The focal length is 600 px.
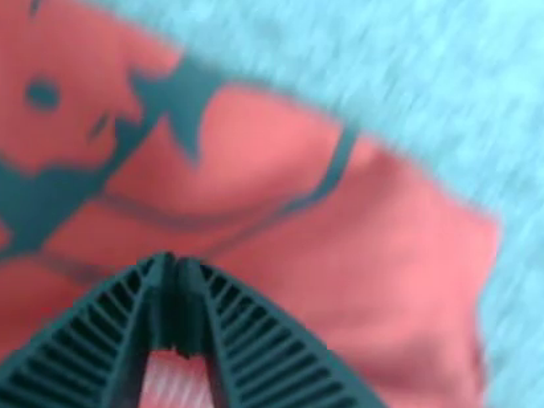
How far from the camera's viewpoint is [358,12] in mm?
177

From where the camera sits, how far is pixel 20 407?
8.5cm

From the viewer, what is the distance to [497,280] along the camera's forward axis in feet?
0.56

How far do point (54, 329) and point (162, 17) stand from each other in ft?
0.34

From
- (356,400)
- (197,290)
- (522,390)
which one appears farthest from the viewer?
(522,390)

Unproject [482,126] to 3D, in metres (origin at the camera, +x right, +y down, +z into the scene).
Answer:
(0.062, -0.023, 0.178)

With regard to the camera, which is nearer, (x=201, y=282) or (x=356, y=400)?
(x=356, y=400)

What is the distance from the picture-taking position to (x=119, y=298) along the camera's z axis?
0.366 feet

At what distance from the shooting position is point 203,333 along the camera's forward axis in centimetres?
11.4

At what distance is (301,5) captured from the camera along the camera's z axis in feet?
0.58

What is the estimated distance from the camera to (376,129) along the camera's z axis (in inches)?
6.81

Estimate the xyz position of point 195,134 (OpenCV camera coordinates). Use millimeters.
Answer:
(-20, -18, 154)

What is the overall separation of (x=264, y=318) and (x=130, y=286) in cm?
3.0

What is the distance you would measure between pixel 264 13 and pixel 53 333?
11.4 cm

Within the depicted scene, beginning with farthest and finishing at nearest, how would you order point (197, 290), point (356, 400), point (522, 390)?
point (522, 390) → point (197, 290) → point (356, 400)

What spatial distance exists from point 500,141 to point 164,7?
0.11 metres

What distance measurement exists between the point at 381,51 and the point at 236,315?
0.10m

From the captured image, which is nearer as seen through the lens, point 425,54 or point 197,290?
point 197,290

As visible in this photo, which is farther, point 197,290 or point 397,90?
point 397,90

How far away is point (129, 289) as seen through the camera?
0.11m

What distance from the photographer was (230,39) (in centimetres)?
17.2

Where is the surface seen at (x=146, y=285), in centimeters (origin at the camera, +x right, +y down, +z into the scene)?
(-2.4, 1.5, 11.3)

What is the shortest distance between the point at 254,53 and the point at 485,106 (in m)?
0.07
